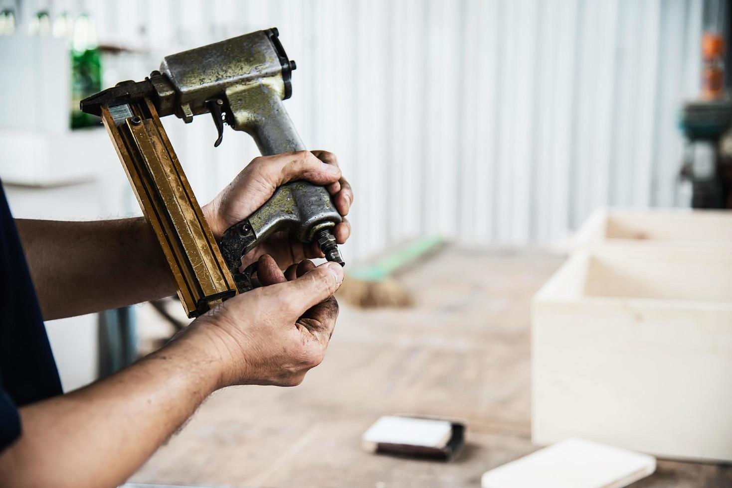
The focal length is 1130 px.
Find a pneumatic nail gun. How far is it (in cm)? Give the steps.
Pixel: (165, 184)
Edge pixels: (193, 50), (237, 292)
Span in the image = √((237 - 193)² + (292 - 50)²) = 246 px
True span ≈ 21.6 cm
Depth = focal length · true span / span in the image = 1130 · 21.6 / 246 = 99.2 cm
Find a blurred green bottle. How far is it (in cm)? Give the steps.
Pixel: (84, 71)
Edge pixels: (83, 126), (86, 14)
Span in the image = √((86 - 83)² + (126 - 14)²) = 112 px
True span ≈ 23.7 cm
Depth = focal length · true span / span in the image = 1130 · 23.7 / 112 = 239.1 cm
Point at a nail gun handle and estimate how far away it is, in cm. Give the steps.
Pixel: (289, 197)
Edge pixels: (258, 84), (301, 241)
Span in the image = √((301 - 258)² + (241 - 84)²) = 163 px
True span ≈ 14.7 cm
Depth = focal length · true span / span in the image = 1130 · 14.7 / 163 = 101.9 cm
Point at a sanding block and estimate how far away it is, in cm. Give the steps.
Pixel: (415, 437)
Edge pixels: (363, 435), (464, 439)
Span in the image = √((464 - 363)² + (439 - 435)²) = 101 px
True span ≈ 11.5 cm
Depth = focal length · true span / span in the image = 1130 · 11.5 / 101 = 128.7 cm
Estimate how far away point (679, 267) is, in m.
1.548
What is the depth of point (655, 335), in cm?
126.9
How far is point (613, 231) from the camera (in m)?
2.061
